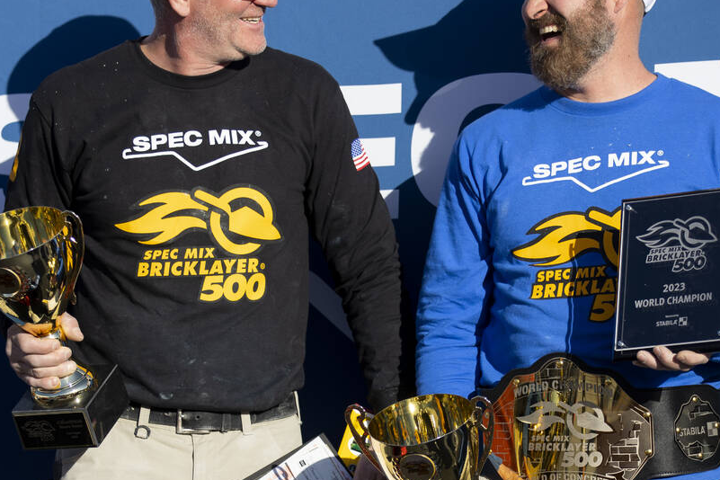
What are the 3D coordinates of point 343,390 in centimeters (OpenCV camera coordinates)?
(-5, 47, 301)

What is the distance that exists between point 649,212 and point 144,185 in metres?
1.22

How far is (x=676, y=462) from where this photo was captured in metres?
2.24

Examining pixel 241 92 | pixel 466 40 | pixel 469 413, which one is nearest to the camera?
pixel 469 413

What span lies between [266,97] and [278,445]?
905 mm

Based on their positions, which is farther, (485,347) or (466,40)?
(466,40)

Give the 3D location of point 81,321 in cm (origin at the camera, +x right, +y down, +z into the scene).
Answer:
(-71, 21, 243)

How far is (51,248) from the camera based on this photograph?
82.9 inches

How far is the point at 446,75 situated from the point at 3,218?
1.40m

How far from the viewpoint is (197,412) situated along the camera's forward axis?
95.4 inches

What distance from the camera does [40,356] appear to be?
2.18 metres

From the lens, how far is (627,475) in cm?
223

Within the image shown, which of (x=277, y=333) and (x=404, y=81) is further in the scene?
(x=404, y=81)

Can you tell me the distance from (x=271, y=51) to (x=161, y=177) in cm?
49

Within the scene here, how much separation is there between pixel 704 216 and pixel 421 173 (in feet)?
3.58

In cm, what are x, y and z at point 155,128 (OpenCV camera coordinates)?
(-52, -29, 245)

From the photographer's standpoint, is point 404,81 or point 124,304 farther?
point 404,81

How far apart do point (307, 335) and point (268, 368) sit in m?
0.59

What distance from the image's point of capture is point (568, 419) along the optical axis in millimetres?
2267

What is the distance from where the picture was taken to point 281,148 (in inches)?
97.7

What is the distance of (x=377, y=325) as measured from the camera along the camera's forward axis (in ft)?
8.18

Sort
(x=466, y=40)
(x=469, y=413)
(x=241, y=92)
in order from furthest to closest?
(x=466, y=40) > (x=241, y=92) > (x=469, y=413)

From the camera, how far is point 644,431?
2.22 m
